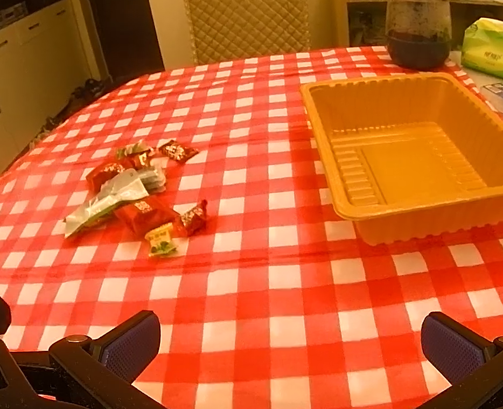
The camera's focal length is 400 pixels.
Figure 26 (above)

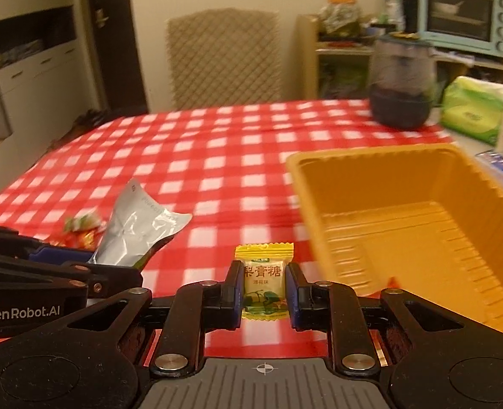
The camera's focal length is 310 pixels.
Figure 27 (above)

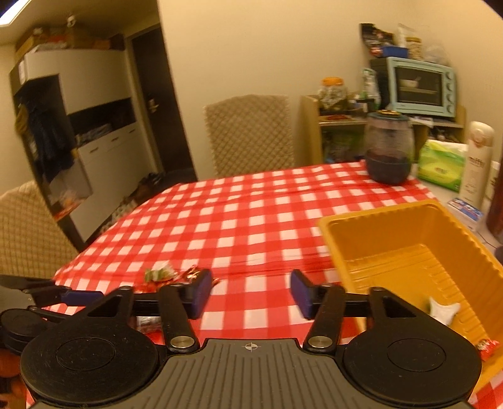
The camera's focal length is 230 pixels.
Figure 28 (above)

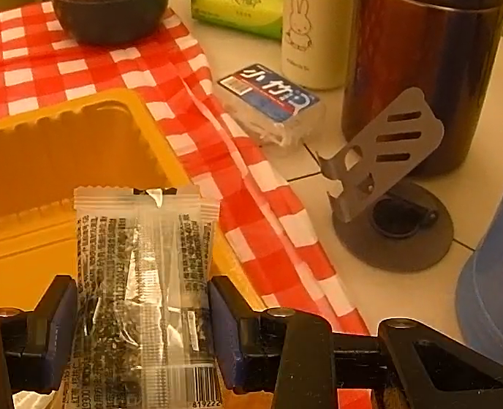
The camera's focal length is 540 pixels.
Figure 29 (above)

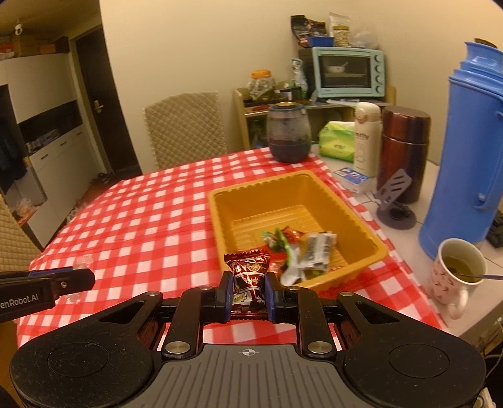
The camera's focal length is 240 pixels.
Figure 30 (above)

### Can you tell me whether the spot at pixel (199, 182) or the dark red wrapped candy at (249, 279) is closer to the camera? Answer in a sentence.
Between the dark red wrapped candy at (249, 279) and the spot at pixel (199, 182), the nearer to the camera turns out to be the dark red wrapped candy at (249, 279).

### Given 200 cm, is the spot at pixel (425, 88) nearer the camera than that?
yep

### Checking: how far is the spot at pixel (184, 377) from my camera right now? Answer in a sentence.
The camera is separated from the spot at pixel (184, 377) by 4.3 cm.

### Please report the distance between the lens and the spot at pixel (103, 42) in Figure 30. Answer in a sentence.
The camera is separated from the spot at pixel (103, 42) in Figure 30 by 215.3 cm.

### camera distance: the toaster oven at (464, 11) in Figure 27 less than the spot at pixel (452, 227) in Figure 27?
nope

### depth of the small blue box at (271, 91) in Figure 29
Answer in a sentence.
The small blue box at (271, 91) in Figure 29 lies at roughly 43.3 cm from the camera.

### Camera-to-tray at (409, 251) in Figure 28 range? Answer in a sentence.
The depth of the tray at (409, 251) in Figure 28 is 29.7 cm.

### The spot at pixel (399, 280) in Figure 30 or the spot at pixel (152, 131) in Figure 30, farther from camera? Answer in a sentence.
Seen from the camera, of the spot at pixel (399, 280) in Figure 30 and the spot at pixel (152, 131) in Figure 30 the further one is the spot at pixel (152, 131) in Figure 30.

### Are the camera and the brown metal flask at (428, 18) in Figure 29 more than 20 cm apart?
yep

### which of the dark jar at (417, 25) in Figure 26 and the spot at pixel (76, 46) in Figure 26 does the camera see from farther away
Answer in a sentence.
Of the dark jar at (417, 25) in Figure 26 and the spot at pixel (76, 46) in Figure 26, the more remote from the camera is the spot at pixel (76, 46) in Figure 26.

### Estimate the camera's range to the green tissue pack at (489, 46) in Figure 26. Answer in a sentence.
From the lens, the green tissue pack at (489, 46) in Figure 26 is about 61.7 cm away.

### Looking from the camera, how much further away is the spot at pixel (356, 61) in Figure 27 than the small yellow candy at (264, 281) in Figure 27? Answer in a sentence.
The distance from the camera to the spot at pixel (356, 61) in Figure 27 minus the distance to the small yellow candy at (264, 281) in Figure 27 comes out to 114.4 cm.

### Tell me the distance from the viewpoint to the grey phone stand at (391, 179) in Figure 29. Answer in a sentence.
The camera sees the grey phone stand at (391, 179) in Figure 29 at a depth of 31.8 cm.

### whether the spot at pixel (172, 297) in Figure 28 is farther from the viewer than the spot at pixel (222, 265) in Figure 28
nope

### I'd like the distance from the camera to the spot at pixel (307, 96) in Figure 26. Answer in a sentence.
The spot at pixel (307, 96) in Figure 26 is at a depth of 47.4 cm.

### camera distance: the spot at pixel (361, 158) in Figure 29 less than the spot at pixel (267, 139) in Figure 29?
yep

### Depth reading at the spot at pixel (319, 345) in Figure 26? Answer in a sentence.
The estimated depth of the spot at pixel (319, 345) in Figure 26 from the camera is 28.5 cm.

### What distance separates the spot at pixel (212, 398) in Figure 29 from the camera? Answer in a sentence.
The distance between the lens and the spot at pixel (212, 398) in Figure 29 is 12.4 cm.

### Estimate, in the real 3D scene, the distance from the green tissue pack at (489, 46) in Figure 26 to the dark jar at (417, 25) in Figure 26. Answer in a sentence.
The distance separating the green tissue pack at (489, 46) in Figure 26 and the dark jar at (417, 25) in Figure 26 is roughly 15.2 cm.

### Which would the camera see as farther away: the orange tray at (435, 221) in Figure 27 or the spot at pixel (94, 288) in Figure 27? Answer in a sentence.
Out of the orange tray at (435, 221) in Figure 27 and the spot at pixel (94, 288) in Figure 27, the one further from the camera is the orange tray at (435, 221) in Figure 27.

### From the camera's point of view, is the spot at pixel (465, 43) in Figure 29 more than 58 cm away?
nope

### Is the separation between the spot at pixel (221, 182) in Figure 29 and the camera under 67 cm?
yep

